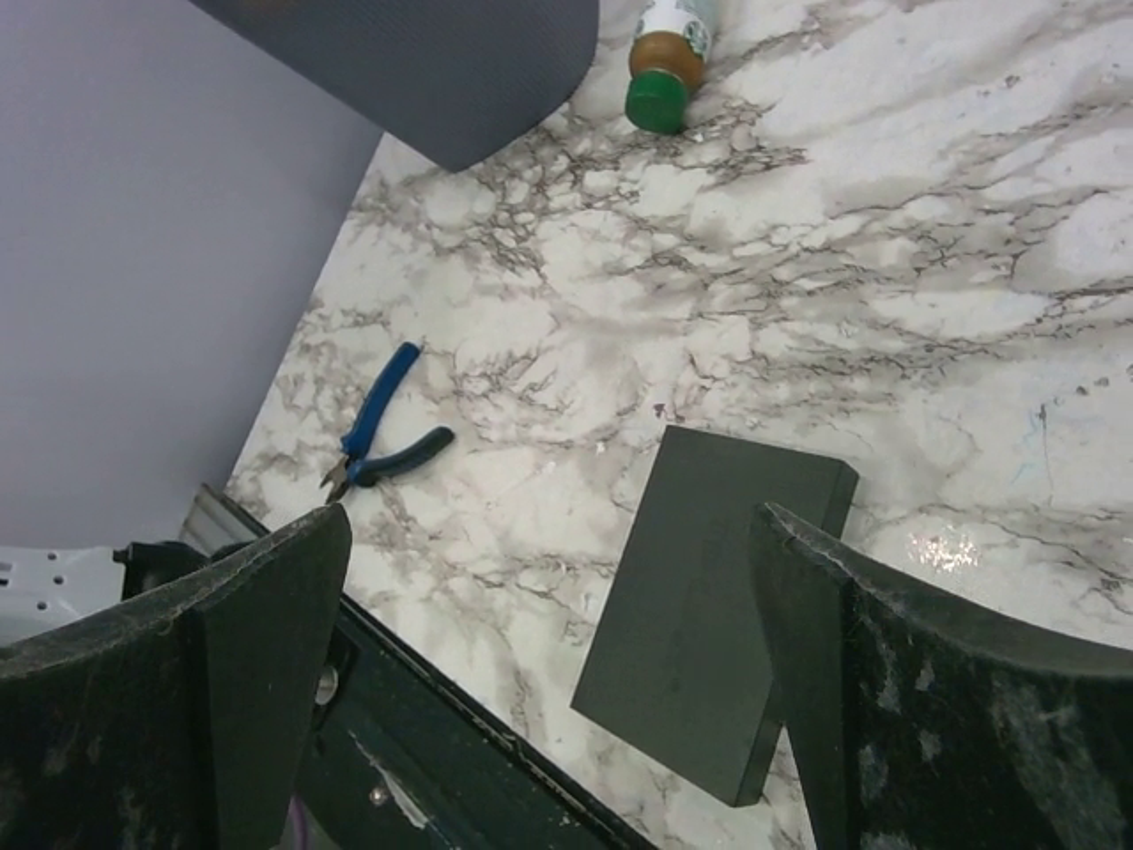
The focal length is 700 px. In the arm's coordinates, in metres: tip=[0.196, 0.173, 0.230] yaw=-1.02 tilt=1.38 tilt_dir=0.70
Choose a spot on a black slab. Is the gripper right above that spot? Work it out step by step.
Black slab: at (675, 680)
Going straight down, the gripper lands at: (869, 646)
Gap right in the picture: about -0.085 m
Gap up in the picture: about -0.009 m
Picture right, in the arm's axes = (cos(yaw), sin(yaw)) = (cos(-1.02), sin(-1.02)) = (0.523, -0.852)
Picture up, in the arm's axes = (-sin(yaw), cos(yaw)) = (0.852, 0.523)
Move = gap right * picture right + gap up * picture up = -0.085 * (0.523, -0.852) + (-0.009) * (0.852, 0.523) = (-0.052, 0.068) m
Goal = tip + move = (0.196, 0.173) + (-0.052, 0.068) = (0.144, 0.241) m
Length of the move = sqrt((-0.052)^2 + 0.068^2) = 0.086 m
Lined up (within 0.02 m)? 0.086 >= 0.02, so no
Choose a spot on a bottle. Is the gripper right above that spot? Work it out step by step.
Bottle: at (675, 34)
Going straight down, the gripper lands at: (869, 646)
Gap right in the picture: about -0.029 m
Gap up in the picture: about 0.382 m
Picture right, in the arm's axes = (cos(yaw), sin(yaw)) = (cos(-1.02), sin(-1.02)) = (0.523, -0.852)
Picture up, in the arm's axes = (-sin(yaw), cos(yaw)) = (0.852, 0.523)
Move = gap right * picture right + gap up * picture up = -0.029 * (0.523, -0.852) + 0.382 * (0.852, 0.523) = (0.310, 0.224) m
Goal = tip + move = (0.196, 0.173) + (0.310, 0.224) = (0.506, 0.397) m
Length of the move = sqrt(0.310^2 + 0.224^2) = 0.382 m
Lined up (within 0.02 m)? 0.382 >= 0.02, so no
